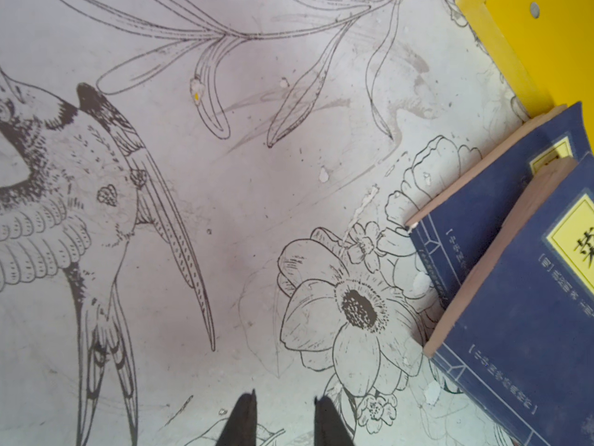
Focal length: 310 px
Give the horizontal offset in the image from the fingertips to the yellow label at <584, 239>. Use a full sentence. To line the gripper up with the yellow label at <584, 239>, it needs to move 164 mm right.
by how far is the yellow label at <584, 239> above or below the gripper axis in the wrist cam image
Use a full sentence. Measured in the wrist cam image, the yellow label at <584, 239>'s vertical distance from the end effector's aim line is 11 mm up.
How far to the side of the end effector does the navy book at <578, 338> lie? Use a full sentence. To line the gripper up with the navy book at <578, 338>, it needs to move 161 mm right.
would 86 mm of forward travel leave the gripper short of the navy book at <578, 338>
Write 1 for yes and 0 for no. 0
